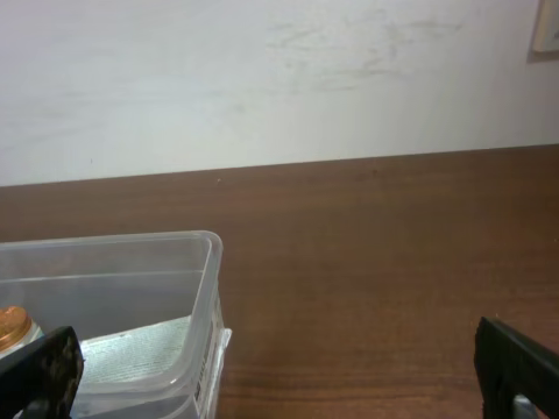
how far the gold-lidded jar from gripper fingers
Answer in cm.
26.7 cm.
